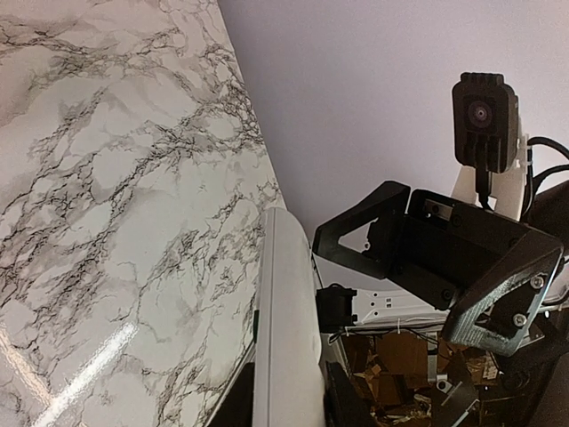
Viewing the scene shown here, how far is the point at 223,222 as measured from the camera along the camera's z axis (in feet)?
1.536

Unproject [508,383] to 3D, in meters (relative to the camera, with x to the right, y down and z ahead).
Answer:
(0.535, 0.402, 0.525)

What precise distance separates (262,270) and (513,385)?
0.784m

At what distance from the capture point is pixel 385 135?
593 mm

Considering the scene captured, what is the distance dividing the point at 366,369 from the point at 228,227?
1.947 m

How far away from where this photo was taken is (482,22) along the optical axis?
16.82 inches

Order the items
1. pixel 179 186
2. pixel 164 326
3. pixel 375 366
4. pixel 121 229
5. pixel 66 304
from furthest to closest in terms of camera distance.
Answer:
pixel 375 366 > pixel 179 186 > pixel 164 326 > pixel 121 229 > pixel 66 304

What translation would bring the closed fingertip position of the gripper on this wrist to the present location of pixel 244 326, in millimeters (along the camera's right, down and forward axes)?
(-75, 122, 377)

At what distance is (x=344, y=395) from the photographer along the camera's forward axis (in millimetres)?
69

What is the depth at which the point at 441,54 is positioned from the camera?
1.598 feet

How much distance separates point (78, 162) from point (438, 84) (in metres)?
0.617

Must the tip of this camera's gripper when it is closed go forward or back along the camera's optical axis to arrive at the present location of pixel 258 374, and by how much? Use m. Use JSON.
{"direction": "back", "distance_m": 0.023}

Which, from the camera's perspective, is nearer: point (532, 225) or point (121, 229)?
point (532, 225)

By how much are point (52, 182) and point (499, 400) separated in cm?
442.1

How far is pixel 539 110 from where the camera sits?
454mm

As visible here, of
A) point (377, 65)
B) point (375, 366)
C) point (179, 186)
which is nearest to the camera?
point (179, 186)

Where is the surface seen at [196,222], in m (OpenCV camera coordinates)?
(-0.131, 0.005, 0.408)

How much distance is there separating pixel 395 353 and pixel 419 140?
7.697 ft

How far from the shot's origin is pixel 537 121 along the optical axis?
0.464 meters

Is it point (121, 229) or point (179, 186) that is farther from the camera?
point (179, 186)

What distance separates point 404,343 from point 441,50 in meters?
2.404

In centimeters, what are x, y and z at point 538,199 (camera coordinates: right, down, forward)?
(18.6, -1.5, 17.2)

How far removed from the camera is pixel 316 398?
0.067 metres

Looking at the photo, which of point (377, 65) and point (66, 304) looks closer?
point (66, 304)

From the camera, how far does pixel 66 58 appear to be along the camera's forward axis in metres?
0.229

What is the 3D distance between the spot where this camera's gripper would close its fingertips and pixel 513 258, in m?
0.103

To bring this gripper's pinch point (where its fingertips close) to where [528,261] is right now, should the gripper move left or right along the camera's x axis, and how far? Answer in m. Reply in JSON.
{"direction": "right", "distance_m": 0.102}
